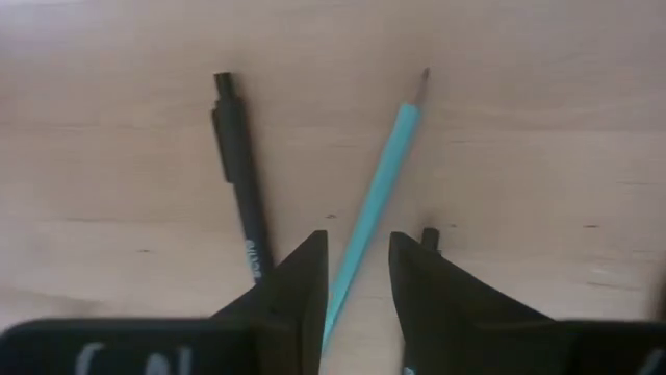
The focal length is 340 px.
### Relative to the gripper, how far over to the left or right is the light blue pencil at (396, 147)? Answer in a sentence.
Measured sideways from the fingers, the position of the light blue pencil at (396, 147) is 1.3 centimetres right.

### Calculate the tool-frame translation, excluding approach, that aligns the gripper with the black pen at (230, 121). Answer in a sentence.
To line the gripper up with the black pen at (230, 121) in its own frame, it should move 4.8 centimetres left and 3.5 centimetres up.

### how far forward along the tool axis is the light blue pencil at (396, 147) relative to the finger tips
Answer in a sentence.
The axial distance from the jaws to the light blue pencil at (396, 147) is 2.2 centimetres.

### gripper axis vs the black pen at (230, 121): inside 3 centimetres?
nope

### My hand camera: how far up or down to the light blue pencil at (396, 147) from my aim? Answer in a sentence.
In the wrist camera image, the vertical offset of the light blue pencil at (396, 147) from the gripper's pointing line is 2.7 centimetres up.

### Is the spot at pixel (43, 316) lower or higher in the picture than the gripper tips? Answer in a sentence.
In the picture, the spot at pixel (43, 316) appears lower than the gripper tips.

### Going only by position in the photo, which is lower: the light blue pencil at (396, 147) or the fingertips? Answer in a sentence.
In the photo, the fingertips appear lower than the light blue pencil at (396, 147).

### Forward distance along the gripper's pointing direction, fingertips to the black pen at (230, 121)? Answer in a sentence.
The forward offset of the black pen at (230, 121) from the gripper's fingertips along the gripper's axis is 3.0 centimetres.

